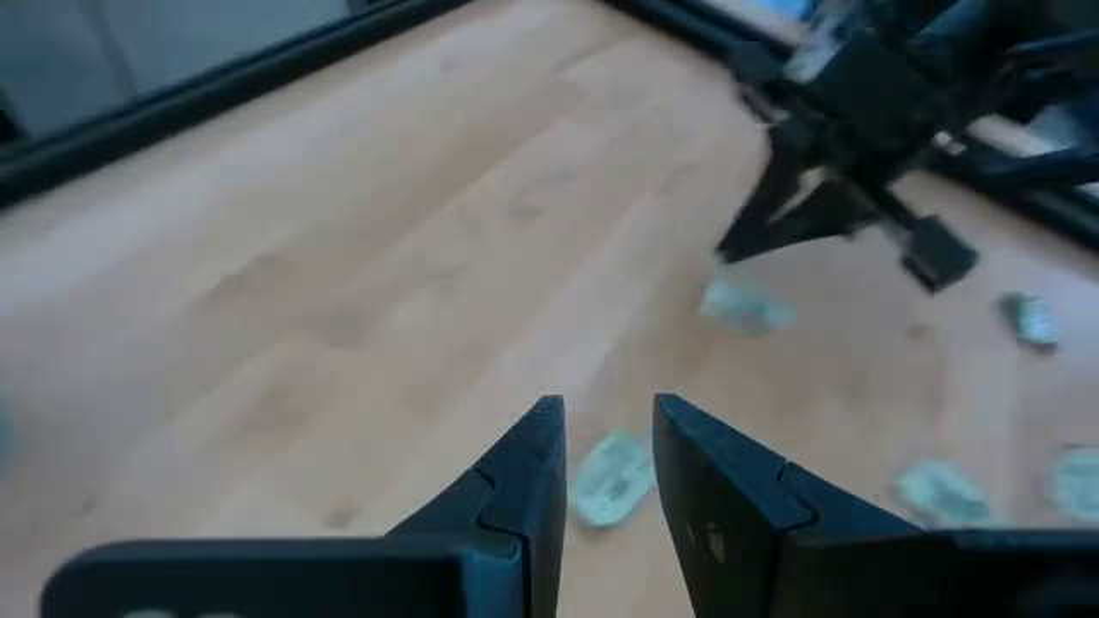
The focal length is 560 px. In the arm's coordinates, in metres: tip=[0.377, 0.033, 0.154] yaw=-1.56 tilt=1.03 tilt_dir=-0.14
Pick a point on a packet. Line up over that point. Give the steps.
Packet: at (610, 478)
Going straight down, the gripper lands at: (487, 586)
Error right in the picture: about 0.054 m
Error up in the picture: about 0.049 m
Picture right, in the arm's axes = (cos(yaw), sin(yaw)) = (cos(-1.56), sin(-1.56)) = (0.011, -1.000)
Picture up, in the arm's axes = (-sin(yaw), cos(yaw)) = (1.000, 0.011)
Move = error right * picture right + error up * picture up = 0.054 * (0.011, -1.000) + 0.049 * (1.000, 0.011) = (0.050, -0.053) m
New position = tip + move = (0.377, 0.033) + (0.050, -0.053) = (0.427, -0.020) m
Distance to move = sqrt(0.050^2 + (-0.053)^2) = 0.073 m
Lined up already (within 0.02 m)? 0.073 >= 0.02, so no
